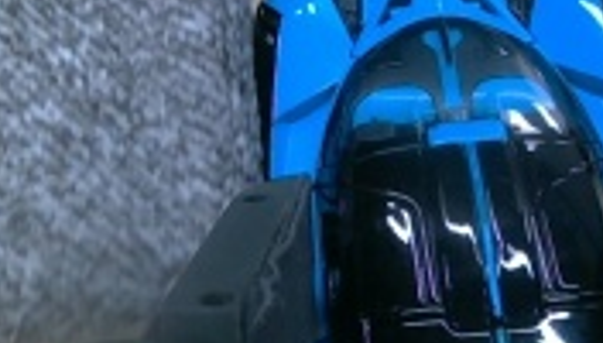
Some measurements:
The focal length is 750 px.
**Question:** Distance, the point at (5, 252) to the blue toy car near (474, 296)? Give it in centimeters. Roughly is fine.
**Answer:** 7cm

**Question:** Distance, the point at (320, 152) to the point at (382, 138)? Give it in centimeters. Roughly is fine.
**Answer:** 1cm

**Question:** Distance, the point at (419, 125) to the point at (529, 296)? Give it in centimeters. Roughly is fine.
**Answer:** 3cm

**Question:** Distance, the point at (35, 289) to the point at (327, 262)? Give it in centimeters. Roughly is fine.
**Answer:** 5cm

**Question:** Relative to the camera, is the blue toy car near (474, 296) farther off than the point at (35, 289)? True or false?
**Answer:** false

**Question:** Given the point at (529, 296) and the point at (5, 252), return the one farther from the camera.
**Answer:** the point at (5, 252)

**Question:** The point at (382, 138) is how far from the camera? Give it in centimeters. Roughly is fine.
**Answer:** 10cm

